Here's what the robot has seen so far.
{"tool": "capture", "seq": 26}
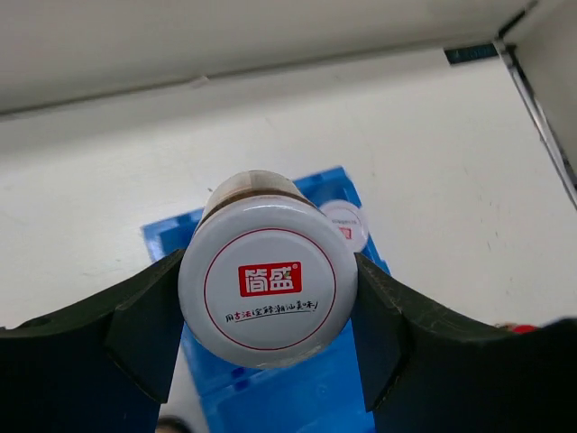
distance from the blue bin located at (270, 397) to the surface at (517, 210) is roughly 44.9 cm
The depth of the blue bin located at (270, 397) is 37.7 cm.
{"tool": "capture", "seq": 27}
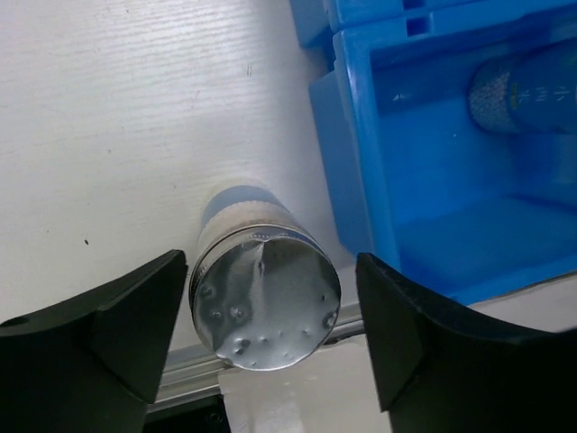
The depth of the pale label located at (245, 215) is 15.6 cm.
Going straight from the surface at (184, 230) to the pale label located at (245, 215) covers 12.8 cm.
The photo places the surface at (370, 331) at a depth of 12.2 cm.
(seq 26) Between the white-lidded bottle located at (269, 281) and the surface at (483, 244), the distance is 49.1 cm.
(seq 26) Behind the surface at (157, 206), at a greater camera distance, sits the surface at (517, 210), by 11.4 cm.
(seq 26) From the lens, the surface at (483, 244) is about 50.5 cm away.
